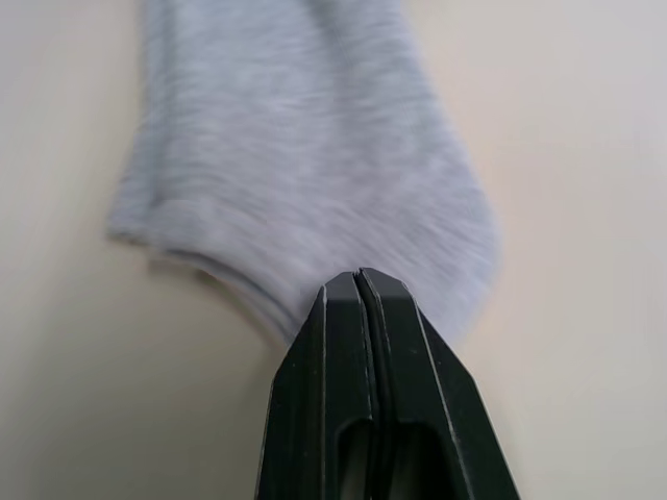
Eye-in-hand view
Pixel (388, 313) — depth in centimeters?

about 7.0 cm

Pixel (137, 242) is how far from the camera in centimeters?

about 10.2 cm

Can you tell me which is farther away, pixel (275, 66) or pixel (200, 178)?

pixel (275, 66)

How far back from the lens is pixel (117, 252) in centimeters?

about 10.2 cm

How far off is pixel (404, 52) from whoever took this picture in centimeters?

about 12.7 cm

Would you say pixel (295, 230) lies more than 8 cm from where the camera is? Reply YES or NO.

YES

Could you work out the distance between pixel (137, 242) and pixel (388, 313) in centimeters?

about 6.8 cm

